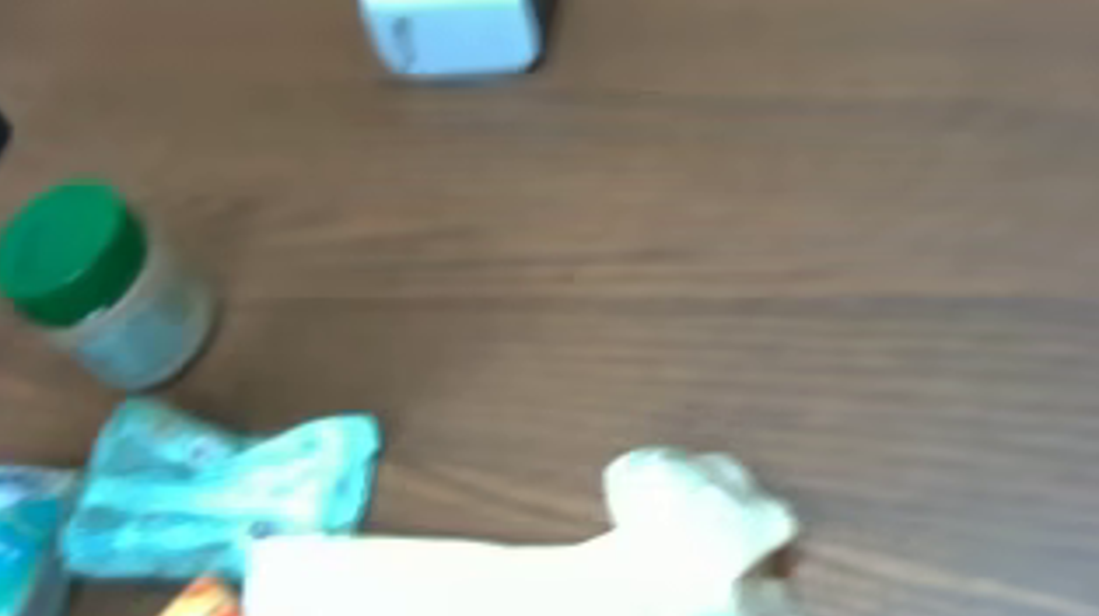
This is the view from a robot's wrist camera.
The jar lid is at a depth of 19.2 in.
A grasp on the jar lid requires a jaw opening of about 2.4 in.
